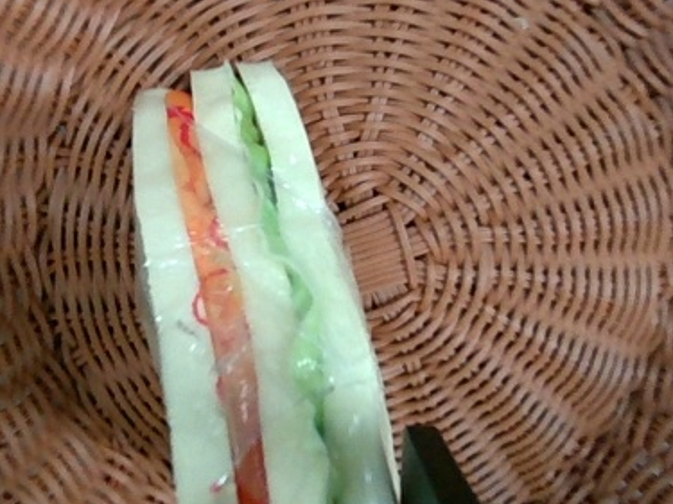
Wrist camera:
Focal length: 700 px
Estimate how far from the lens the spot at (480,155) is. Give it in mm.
Roughly 237 millimeters.
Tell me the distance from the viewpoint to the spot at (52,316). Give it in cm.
Roughly 24 centimeters.
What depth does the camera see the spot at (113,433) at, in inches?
Roughly 10 inches.
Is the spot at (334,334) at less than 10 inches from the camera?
Yes.
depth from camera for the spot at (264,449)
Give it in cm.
Roughly 15 centimeters.
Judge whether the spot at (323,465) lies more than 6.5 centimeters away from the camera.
Yes.
